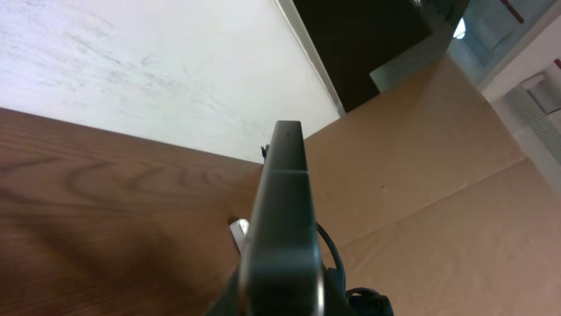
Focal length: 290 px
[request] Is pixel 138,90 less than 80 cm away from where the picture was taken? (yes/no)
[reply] yes
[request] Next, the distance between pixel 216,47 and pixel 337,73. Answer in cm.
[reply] 51.1
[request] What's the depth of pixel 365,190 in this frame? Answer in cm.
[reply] 100.2
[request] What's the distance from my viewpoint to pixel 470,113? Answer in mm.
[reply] 897
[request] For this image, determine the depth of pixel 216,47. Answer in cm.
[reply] 44.2
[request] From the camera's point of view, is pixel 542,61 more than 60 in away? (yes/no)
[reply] yes
